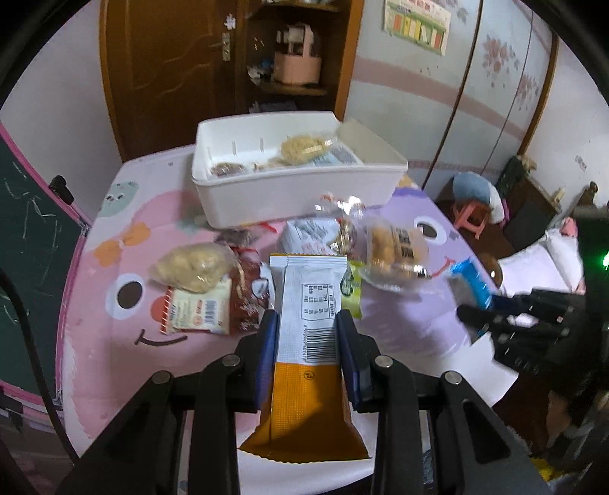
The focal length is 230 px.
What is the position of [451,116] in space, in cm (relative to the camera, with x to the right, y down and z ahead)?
(88.7, -84.5, 99.5)

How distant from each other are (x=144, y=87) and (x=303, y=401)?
5.452 feet

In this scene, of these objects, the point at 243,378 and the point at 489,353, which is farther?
the point at 489,353

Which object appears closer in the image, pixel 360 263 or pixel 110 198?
pixel 360 263

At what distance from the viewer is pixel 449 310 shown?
26.5cm

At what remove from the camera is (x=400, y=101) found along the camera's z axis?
88.4 centimetres

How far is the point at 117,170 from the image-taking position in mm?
1114

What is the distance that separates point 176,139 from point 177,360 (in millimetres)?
1564

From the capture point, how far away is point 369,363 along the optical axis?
76 mm

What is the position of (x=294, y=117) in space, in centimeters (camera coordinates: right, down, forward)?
(-1.9, -29.6, 42.6)

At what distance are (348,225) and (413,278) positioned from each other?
10.5 centimetres

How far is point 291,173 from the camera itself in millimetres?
266

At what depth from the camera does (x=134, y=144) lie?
113.9cm

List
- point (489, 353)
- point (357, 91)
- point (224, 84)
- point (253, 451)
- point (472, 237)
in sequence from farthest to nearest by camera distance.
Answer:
point (472, 237)
point (224, 84)
point (357, 91)
point (489, 353)
point (253, 451)

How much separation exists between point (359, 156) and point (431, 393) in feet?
1.50

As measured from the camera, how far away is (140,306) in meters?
0.23

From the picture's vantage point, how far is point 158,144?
1225mm

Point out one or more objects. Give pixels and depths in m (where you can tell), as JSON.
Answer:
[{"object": "orange-and-white packet", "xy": [308, 342], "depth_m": 0.105}, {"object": "small dark snack", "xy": [226, 168], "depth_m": 0.363}, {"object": "white bin", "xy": [289, 186], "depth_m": 0.284}, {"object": "table", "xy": [114, 365]}, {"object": "flat white printed packet", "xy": [342, 156], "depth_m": 0.409}]
